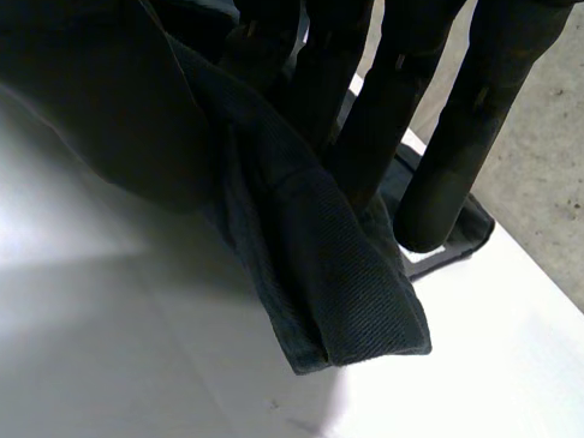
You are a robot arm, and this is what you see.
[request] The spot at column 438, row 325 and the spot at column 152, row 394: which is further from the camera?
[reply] spot at column 438, row 325
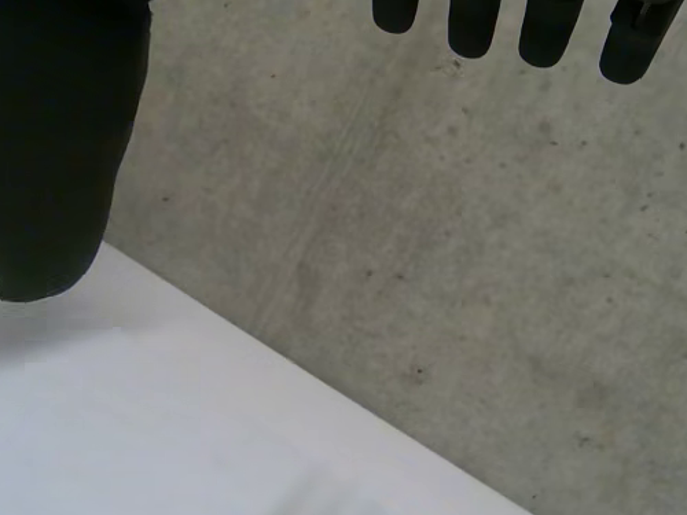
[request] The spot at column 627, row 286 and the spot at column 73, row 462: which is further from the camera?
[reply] spot at column 627, row 286
